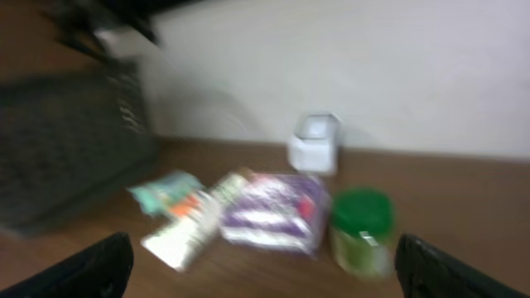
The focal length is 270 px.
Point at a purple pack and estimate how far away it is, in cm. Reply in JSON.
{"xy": [275, 218], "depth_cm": 35.0}
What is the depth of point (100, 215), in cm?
52.7
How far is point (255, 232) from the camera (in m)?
0.362
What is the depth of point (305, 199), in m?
0.374
